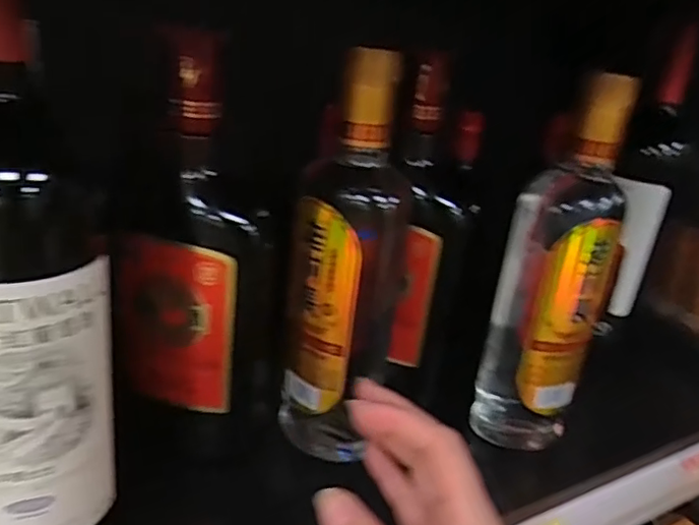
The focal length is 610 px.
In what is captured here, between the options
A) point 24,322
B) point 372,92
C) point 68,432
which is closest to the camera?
point 24,322

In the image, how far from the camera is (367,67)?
32.7 centimetres

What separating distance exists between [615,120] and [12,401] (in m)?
0.35

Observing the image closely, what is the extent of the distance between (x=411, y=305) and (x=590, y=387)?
236 millimetres

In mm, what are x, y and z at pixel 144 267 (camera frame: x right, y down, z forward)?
(-116, 3, 347)

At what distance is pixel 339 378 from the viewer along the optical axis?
37.3 cm

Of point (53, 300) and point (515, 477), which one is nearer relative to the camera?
point (53, 300)

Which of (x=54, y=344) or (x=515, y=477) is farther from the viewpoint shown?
(x=515, y=477)

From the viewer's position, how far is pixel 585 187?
383 millimetres

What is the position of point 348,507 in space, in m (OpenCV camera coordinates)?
(0.000, 0.103, 0.259)

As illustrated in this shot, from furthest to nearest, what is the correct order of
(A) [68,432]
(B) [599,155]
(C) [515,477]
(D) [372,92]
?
(C) [515,477] > (B) [599,155] > (D) [372,92] > (A) [68,432]

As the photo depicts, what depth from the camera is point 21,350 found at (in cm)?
24.3

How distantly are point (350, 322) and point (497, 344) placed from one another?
12.5cm

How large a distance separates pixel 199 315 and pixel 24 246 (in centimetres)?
11.6

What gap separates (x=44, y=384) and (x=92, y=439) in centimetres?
4.6

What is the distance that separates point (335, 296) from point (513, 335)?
0.13m

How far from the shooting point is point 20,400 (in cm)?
25.0

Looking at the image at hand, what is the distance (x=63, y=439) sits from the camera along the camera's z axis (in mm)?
268

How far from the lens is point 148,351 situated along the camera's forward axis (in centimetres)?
36.3

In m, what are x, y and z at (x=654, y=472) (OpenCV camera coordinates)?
(0.228, 0.157, 0.458)

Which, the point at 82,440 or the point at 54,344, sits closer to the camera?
the point at 54,344

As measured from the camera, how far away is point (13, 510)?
26.9 centimetres

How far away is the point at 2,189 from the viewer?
9.33 inches
